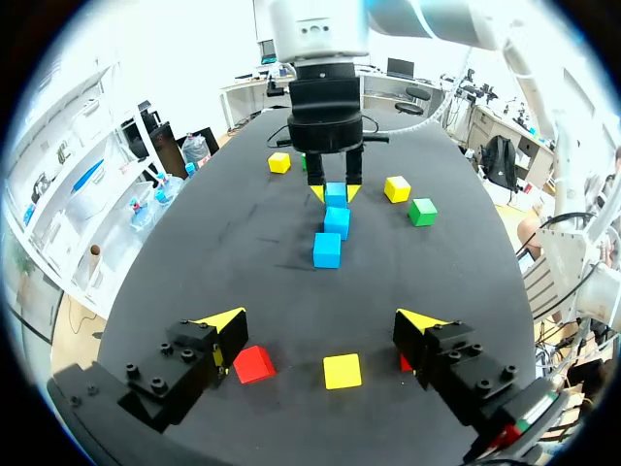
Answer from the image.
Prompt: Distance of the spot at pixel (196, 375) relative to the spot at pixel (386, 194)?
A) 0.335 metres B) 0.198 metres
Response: A) 0.335 metres

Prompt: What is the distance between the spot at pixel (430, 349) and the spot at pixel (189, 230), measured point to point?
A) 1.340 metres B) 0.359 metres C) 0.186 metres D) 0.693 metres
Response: B) 0.359 metres

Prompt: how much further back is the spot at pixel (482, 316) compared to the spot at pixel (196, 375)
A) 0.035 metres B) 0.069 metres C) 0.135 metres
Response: C) 0.135 metres

